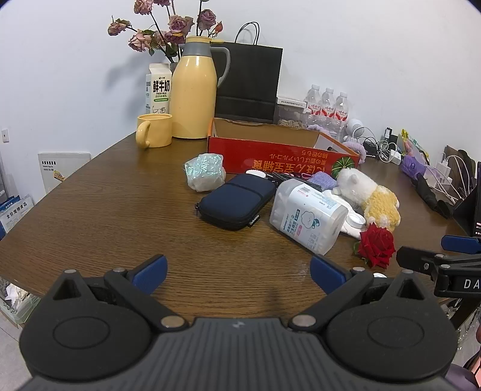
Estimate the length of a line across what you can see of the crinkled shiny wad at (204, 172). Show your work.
Actual size ≈ 5.9 cm
Opposite edges: (186, 175), (224, 169)
Apparent size = √((224 - 186)² + (175 - 169)²) = 38 px
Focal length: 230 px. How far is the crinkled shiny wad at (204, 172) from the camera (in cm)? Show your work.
Distance = focal length × actual size / apparent size = 230 × 5.9 / 38 = 35.7 cm
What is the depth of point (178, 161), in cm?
46.8
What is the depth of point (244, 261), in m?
0.238
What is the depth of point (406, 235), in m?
0.312
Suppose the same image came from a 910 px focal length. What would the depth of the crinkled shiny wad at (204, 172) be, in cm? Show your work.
Distance = focal length × actual size / apparent size = 910 × 5.9 / 38 = 141.3 cm
